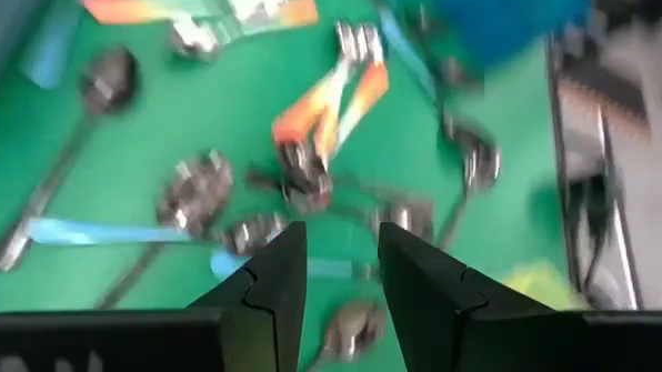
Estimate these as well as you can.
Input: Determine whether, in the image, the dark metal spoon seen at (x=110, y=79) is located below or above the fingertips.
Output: above
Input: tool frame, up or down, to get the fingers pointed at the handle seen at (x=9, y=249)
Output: down
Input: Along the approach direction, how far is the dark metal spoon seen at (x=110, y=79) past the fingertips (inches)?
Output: around 6.5 in
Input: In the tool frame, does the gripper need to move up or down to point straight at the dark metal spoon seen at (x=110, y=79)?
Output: up
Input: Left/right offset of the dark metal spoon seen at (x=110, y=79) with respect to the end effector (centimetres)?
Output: left: 15.3 cm
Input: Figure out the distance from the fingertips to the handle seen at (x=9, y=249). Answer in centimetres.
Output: around 21.5 cm
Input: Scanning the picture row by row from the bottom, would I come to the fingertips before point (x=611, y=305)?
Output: no
